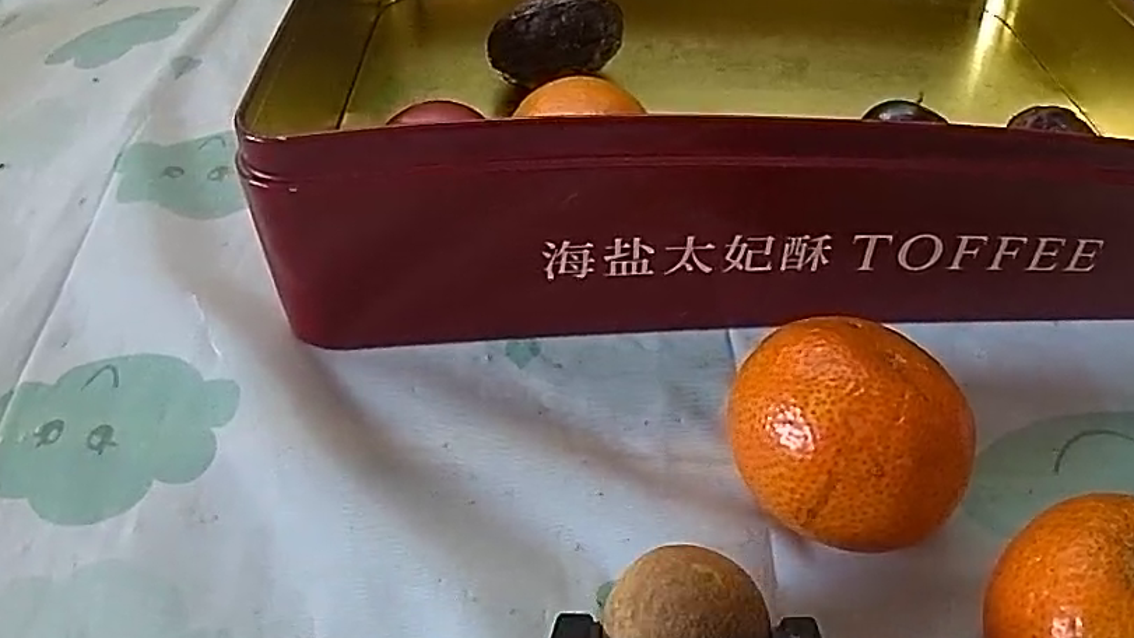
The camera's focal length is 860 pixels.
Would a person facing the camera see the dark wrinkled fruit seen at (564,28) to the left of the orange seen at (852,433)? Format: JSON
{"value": "no"}

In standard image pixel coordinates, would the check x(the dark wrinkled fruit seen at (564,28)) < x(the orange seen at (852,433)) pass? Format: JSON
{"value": "yes"}

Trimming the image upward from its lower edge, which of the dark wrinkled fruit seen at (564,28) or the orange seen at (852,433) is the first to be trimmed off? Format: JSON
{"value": "the orange"}

